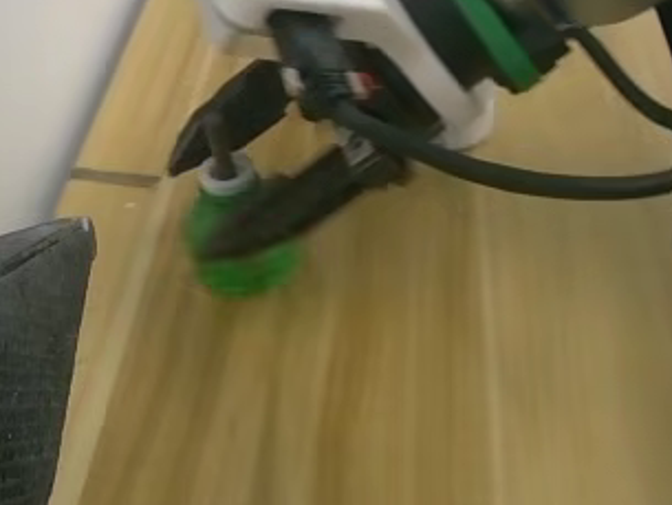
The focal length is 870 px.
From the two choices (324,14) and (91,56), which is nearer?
(324,14)

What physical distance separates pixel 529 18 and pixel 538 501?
5.76 inches

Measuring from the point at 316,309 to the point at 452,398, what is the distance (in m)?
0.059

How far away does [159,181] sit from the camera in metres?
0.365

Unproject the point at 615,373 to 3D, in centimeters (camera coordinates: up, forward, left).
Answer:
(-4.0, 29.6, -9.3)

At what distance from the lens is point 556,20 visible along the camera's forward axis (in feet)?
0.863

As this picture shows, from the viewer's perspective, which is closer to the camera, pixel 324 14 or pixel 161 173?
pixel 324 14

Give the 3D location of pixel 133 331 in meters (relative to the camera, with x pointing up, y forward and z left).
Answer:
(-0.028, 0.315, 0.074)

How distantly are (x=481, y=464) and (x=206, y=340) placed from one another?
0.339ft

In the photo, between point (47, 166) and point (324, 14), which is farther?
point (47, 166)

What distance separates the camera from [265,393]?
298 mm

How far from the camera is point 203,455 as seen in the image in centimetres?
28.5

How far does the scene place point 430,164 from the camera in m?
0.232

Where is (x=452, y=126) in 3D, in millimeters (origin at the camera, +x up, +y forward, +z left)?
(40, 277, -37)

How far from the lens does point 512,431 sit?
285 mm

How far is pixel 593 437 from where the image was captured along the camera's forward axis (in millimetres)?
282

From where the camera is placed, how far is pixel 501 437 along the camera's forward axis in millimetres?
283

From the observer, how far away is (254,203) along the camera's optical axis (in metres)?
0.286

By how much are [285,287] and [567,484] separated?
0.387ft

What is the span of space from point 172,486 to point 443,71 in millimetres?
155

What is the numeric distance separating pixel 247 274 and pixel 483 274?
8.7 cm
